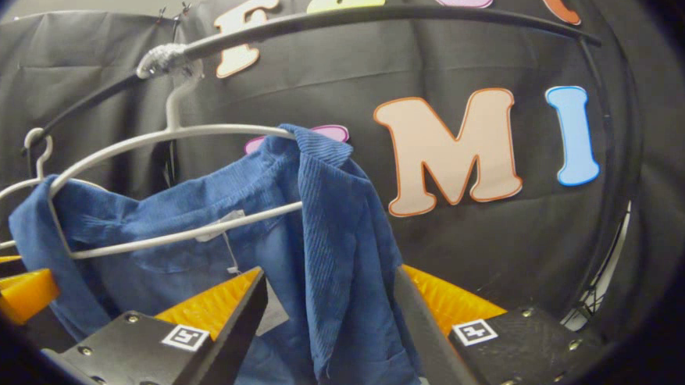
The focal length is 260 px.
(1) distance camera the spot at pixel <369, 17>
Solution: 15.1cm
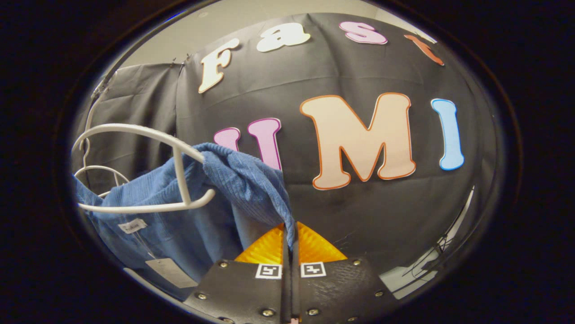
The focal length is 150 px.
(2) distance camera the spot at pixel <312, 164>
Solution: 41.5cm
